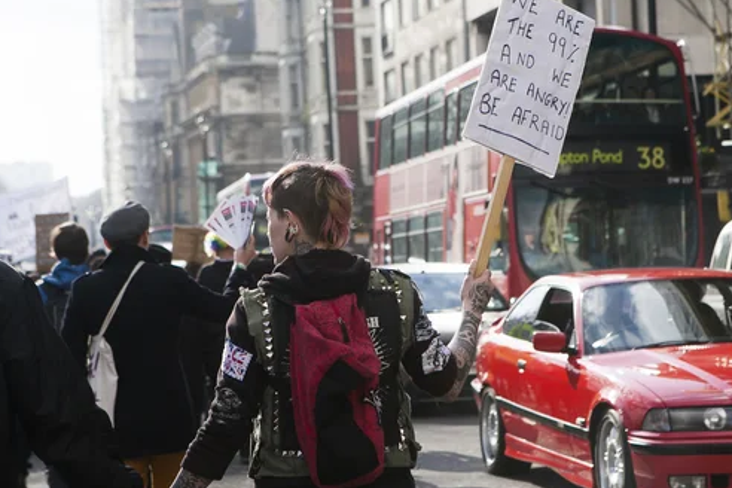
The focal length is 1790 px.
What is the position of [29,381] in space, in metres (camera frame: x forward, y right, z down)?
(4.14, -0.78, 0.32)

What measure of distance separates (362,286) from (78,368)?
73 centimetres

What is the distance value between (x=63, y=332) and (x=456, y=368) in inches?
124

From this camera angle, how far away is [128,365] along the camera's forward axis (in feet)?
24.1

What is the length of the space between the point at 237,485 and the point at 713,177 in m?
17.8

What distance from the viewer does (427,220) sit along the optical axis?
89.4 feet

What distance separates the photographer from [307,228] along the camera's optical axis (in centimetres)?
447

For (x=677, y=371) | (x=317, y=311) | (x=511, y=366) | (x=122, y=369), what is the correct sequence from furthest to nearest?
1. (x=511, y=366)
2. (x=677, y=371)
3. (x=122, y=369)
4. (x=317, y=311)

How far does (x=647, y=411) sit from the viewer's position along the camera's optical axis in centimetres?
956

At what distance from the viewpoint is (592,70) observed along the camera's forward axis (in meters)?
22.2

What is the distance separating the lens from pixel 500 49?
18.6 ft

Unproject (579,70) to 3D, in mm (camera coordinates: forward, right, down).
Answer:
(5827, 695, -564)

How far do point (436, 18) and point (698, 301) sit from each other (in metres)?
46.0

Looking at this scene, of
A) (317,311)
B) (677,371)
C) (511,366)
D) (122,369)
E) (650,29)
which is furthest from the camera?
(650,29)

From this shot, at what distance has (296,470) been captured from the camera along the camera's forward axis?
4334mm

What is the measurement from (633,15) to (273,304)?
3620cm

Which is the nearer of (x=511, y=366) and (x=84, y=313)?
(x=84, y=313)

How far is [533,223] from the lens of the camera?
2263cm

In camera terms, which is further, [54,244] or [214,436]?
[54,244]

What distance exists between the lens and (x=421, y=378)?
4624 mm

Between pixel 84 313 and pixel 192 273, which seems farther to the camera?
pixel 192 273

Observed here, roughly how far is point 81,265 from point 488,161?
12974 mm

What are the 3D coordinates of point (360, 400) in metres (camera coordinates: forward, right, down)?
(4.34, -0.01, 0.38)
